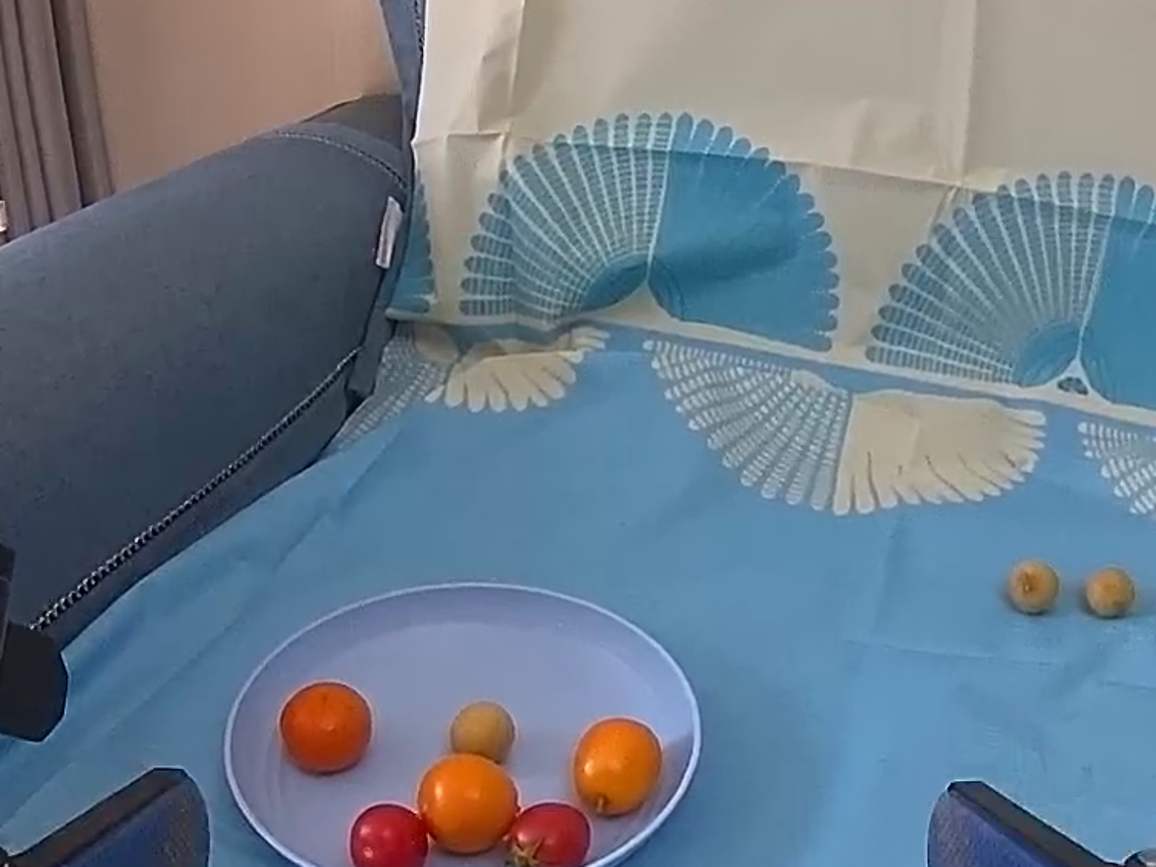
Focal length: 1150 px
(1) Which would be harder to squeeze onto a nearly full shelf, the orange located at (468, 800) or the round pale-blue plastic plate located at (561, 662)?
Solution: the round pale-blue plastic plate
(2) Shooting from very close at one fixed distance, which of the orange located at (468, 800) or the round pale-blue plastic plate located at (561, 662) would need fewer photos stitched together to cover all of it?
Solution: the orange
